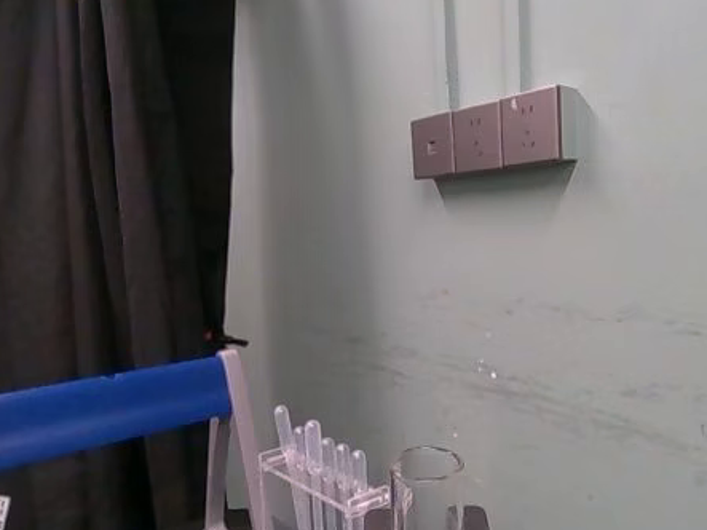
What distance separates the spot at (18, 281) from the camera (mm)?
about 1124 mm

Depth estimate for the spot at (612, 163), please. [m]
about 0.700 m

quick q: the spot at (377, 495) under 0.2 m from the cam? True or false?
false

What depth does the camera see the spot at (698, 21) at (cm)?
about 61.3 cm

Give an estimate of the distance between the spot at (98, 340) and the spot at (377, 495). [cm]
about 70.8 cm

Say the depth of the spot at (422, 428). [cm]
about 100.1 cm

